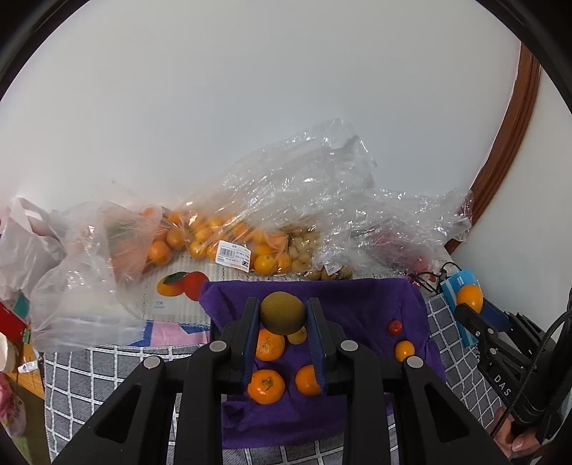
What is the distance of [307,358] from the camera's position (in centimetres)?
26.1

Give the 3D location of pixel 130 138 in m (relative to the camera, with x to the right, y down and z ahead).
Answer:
(-0.233, -0.168, 0.248)

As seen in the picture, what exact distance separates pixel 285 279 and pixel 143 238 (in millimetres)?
222

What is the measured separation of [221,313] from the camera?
255 millimetres

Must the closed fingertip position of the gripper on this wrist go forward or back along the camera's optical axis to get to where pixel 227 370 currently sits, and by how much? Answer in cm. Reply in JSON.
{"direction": "back", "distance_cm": 6.2}

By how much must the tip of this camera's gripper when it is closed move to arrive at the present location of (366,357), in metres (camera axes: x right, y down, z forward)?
(0.031, 0.005, -0.063)

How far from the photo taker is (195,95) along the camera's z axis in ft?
0.757

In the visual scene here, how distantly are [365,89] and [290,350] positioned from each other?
397 millimetres

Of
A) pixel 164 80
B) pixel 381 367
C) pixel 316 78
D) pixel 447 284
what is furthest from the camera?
pixel 447 284

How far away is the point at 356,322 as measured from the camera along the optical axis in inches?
11.85

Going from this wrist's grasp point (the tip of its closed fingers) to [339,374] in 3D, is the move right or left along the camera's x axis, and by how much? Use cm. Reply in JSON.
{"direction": "right", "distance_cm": 2.1}

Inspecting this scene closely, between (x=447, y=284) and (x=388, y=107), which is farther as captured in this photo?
(x=447, y=284)

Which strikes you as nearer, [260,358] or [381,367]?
[381,367]

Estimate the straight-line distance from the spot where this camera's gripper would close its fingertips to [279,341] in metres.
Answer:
0.138

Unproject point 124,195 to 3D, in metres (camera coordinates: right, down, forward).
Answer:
(-0.284, -0.095, 0.313)

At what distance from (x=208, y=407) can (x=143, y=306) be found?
281 mm

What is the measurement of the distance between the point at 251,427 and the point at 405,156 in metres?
0.503

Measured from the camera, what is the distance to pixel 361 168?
0.327 m

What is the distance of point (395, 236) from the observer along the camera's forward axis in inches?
11.91

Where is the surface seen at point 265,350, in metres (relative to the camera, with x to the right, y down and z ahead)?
(-0.019, 0.120, 0.236)

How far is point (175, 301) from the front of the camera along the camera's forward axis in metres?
0.282

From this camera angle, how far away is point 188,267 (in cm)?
32.7

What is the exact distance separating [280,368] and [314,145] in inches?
10.65

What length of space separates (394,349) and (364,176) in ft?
0.923

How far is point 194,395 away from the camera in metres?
0.051

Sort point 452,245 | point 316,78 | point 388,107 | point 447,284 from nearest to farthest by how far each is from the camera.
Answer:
point 316,78, point 388,107, point 447,284, point 452,245

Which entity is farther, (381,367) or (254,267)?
(254,267)
